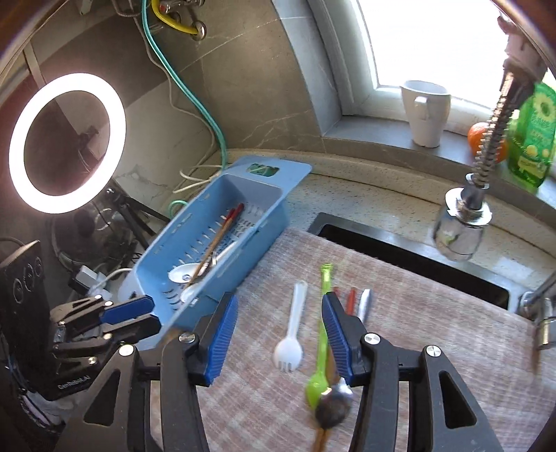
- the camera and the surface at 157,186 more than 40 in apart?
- Nope
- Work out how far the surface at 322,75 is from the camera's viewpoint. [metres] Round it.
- 0.31 m from the camera.
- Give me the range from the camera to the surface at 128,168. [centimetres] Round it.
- The camera is 40 cm from the surface at 128,168.
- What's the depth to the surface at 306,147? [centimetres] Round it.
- 41 cm.
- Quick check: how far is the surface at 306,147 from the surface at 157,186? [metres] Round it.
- It comes to 0.39 m.
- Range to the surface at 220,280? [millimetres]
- It's about 275 mm away.
